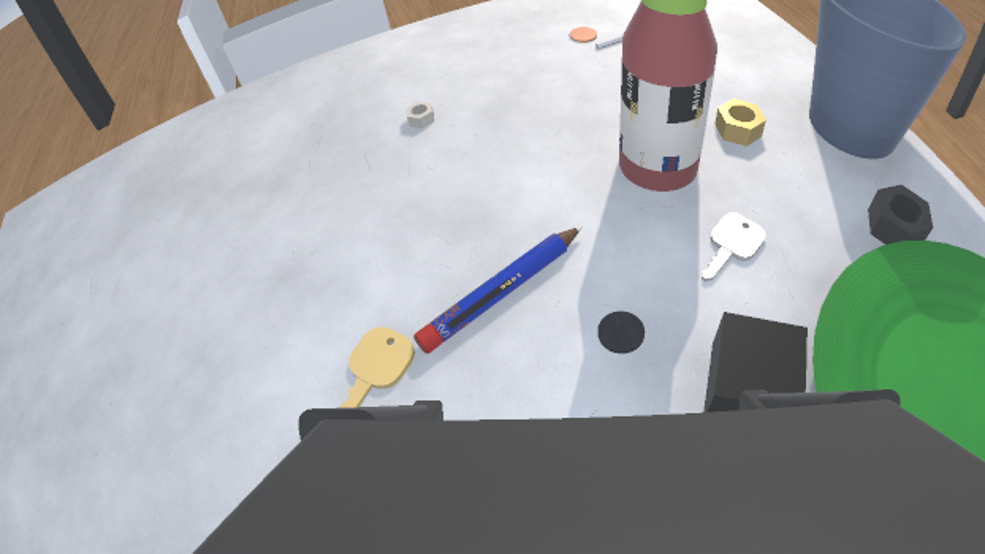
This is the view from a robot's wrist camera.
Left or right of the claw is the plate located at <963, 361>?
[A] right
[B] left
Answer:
[A]
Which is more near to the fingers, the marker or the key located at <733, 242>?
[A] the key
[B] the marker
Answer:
[B]
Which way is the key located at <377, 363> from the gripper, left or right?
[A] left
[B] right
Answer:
[A]
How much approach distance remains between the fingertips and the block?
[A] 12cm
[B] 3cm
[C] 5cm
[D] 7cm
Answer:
[D]
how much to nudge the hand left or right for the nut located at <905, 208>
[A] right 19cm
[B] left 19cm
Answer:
[A]
